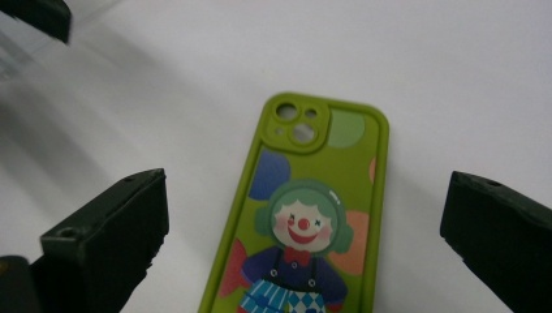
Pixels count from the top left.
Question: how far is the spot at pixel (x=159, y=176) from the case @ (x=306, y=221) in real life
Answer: Around 8.2 centimeters

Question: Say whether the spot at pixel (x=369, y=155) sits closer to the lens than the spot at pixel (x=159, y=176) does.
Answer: No

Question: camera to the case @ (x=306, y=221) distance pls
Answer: Around 14.3 centimeters

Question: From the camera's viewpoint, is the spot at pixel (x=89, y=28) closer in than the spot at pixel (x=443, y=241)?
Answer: No

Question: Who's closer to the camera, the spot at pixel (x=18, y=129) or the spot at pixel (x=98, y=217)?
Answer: The spot at pixel (x=98, y=217)

